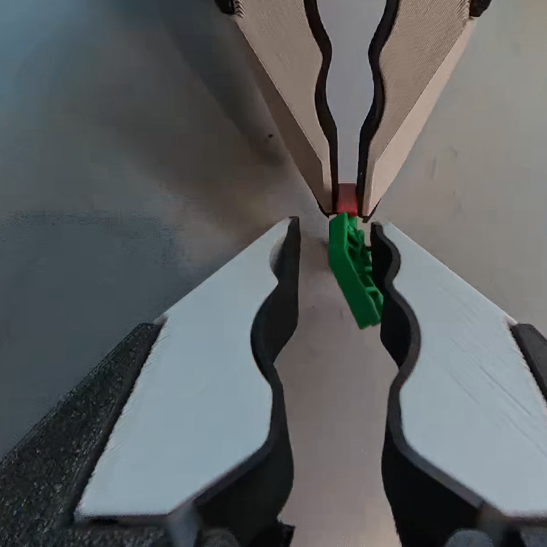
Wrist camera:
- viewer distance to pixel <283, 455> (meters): 0.08
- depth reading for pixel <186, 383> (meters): 0.08
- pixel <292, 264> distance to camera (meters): 0.12
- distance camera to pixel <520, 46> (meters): 0.27
